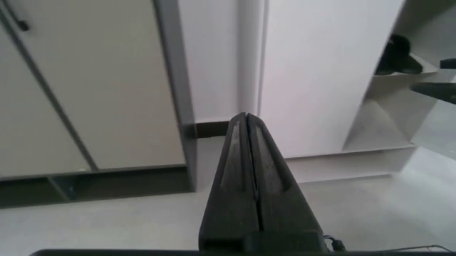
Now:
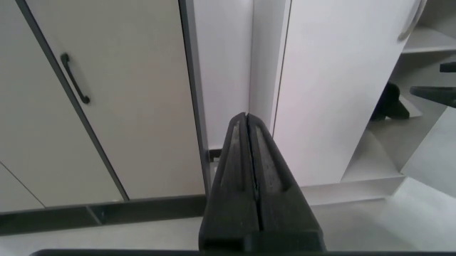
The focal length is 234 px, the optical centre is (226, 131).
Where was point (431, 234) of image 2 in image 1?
[446, 213]
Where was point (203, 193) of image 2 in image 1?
[183, 162]
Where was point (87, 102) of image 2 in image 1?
[26, 29]
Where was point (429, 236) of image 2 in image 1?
[444, 215]
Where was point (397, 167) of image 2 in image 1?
[406, 136]
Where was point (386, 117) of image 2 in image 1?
[395, 72]
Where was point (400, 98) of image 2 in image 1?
[411, 54]
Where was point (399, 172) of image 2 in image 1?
[409, 141]
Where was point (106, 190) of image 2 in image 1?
[69, 158]
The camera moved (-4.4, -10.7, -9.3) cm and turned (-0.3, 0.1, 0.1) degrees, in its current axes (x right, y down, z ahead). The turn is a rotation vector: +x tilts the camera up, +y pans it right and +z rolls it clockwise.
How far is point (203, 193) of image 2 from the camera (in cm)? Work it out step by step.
Match in image 1: (183, 162)
Lens distortion: small
Without the rotation = (183, 162) rotated by (0.3, -0.1, -0.1) degrees = (183, 161)
Parallax in y = 161 - 193 = -32 px
Pixels from centre = 161 - 131 = 30 px
Depth = (focal length * move down - pixels from centre * move ahead) / parallax = (234 * (-10.7) - 30 * (-9.3)) / (-32) = (-2503.8 - (-279)) / (-32) = -2224.8 / (-32) = 69.5 cm
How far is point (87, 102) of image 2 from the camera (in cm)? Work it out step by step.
Match in image 1: (26, 29)
Lens distortion: small
Without the rotation = (26, 29) rotated by (0.3, -0.1, -0.1) degrees = (25, 28)
Parallax in y = 28 - 102 = -74 px
Pixels from centre = 28 - 131 = -103 px
Depth = (focal length * move down - pixels from centre * move ahead) / parallax = (234 * (-10.7) - (-103) * (-9.3)) / (-74) = (-2503.8 - 957.9) / (-74) = -3461.7 / (-74) = 46.8 cm
